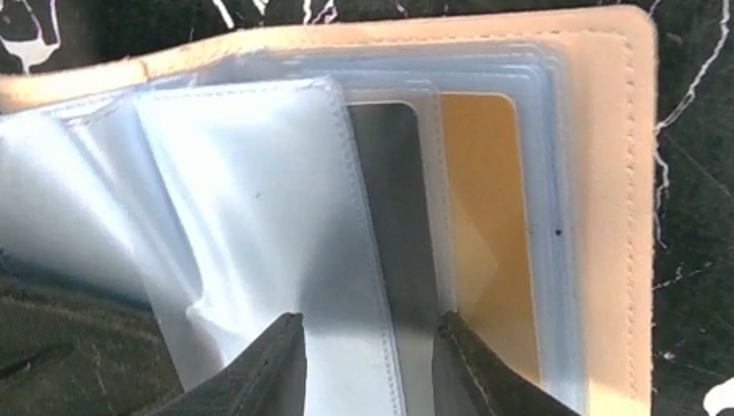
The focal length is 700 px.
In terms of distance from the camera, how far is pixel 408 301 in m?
0.148

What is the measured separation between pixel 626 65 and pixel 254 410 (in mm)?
81

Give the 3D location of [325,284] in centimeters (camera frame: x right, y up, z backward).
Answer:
(-0.9, -1.6, -14.9)

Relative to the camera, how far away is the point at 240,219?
0.147 meters

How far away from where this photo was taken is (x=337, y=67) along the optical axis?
0.135m

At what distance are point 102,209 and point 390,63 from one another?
0.070 metres

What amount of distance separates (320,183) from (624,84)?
0.194ft

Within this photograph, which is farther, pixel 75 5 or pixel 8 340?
pixel 75 5

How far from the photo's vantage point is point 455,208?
0.136 meters

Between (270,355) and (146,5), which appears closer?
(270,355)

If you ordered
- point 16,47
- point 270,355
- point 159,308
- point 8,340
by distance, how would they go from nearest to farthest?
point 270,355, point 8,340, point 159,308, point 16,47

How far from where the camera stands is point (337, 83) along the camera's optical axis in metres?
0.133

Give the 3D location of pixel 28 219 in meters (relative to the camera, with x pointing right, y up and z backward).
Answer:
(-0.075, -0.003, -0.155)

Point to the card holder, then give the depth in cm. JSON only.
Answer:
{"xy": [618, 195], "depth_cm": 12.8}

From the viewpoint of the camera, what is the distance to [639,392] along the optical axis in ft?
0.478

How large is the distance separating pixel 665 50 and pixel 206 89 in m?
0.084

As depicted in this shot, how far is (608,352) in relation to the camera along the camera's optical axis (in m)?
0.144

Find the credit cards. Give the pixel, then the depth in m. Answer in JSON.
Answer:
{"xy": [246, 211], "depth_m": 0.146}

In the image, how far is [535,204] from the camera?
0.132 metres
